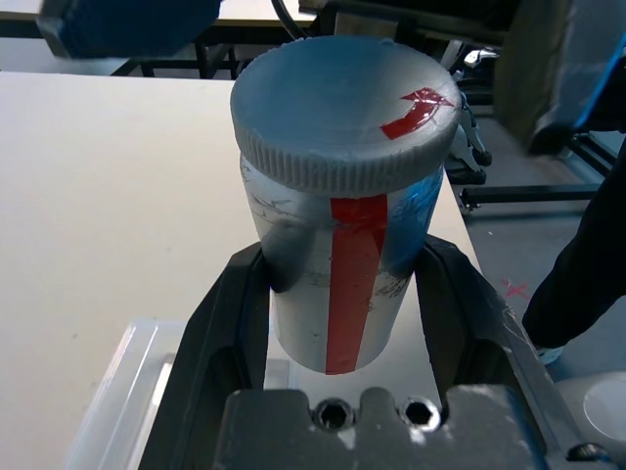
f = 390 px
the spot at pixel (361, 250)/the spot at pixel (367, 26) farther from lens ... the spot at pixel (367, 26)
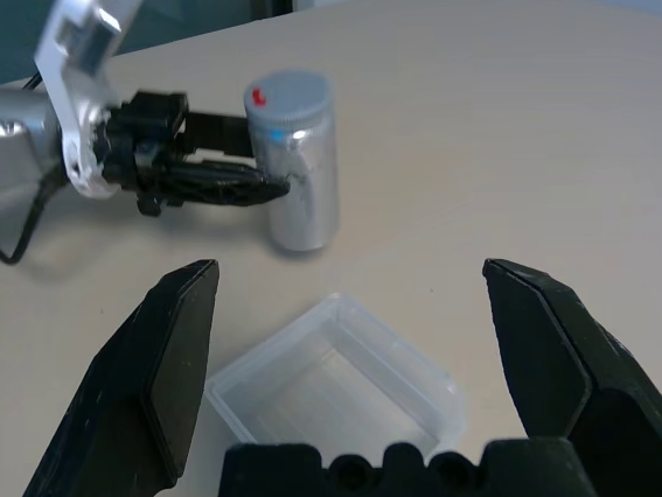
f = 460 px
the spot at pixel (319, 376)/the spot at pixel (410, 12) farther from lens ... the spot at pixel (410, 12)
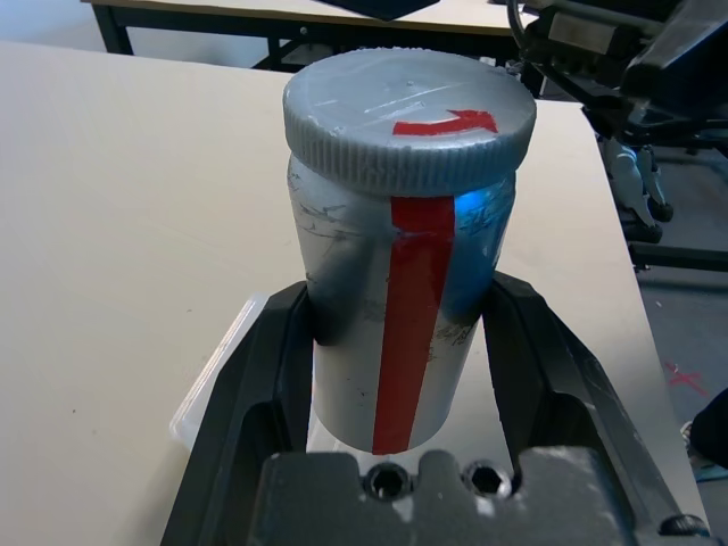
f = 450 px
the spot at pixel (406, 320)/the spot at pixel (413, 131) farther from lens ... the spot at pixel (406, 320)
